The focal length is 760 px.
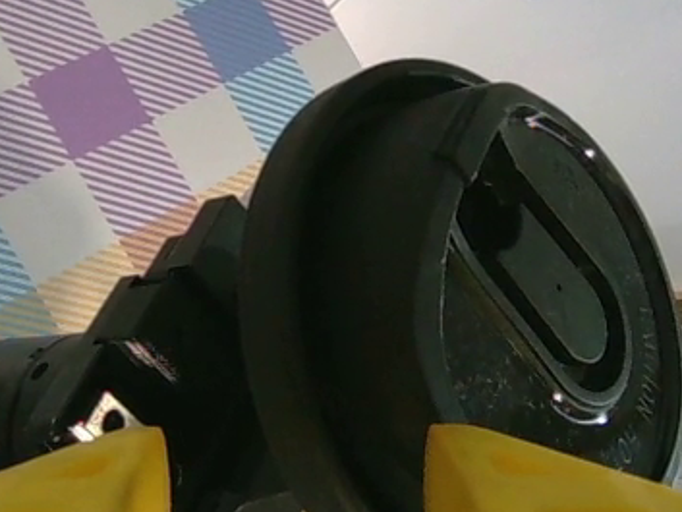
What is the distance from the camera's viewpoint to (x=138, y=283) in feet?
0.58

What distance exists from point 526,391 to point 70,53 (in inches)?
26.95

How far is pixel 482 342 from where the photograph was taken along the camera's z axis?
0.13 meters

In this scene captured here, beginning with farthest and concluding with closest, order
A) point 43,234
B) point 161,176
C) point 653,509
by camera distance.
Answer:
point 161,176 > point 43,234 > point 653,509

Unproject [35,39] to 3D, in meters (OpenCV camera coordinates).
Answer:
(-0.296, -0.209, 0.699)

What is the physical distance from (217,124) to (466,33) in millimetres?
1238

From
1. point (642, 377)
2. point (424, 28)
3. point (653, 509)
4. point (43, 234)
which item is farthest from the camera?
point (424, 28)

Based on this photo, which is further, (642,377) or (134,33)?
(134,33)

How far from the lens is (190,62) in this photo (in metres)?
0.76

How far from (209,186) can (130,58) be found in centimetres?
15.1

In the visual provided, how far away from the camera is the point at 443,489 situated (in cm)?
8.7

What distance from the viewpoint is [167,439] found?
0.17 m

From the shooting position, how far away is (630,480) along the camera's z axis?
0.255 ft

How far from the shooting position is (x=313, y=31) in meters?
0.82

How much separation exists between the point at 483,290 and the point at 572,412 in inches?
1.06

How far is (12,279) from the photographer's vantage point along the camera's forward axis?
67.3cm

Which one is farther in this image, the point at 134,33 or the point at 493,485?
the point at 134,33

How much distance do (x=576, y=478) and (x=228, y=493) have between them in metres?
0.10

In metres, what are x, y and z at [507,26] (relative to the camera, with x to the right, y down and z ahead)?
(0.380, -0.526, 1.719)

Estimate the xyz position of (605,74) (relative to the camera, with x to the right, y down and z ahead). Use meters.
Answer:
(0.547, -0.377, 1.576)

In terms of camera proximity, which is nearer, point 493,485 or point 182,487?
point 493,485

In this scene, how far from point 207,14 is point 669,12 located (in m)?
0.97

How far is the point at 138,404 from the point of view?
0.17 m
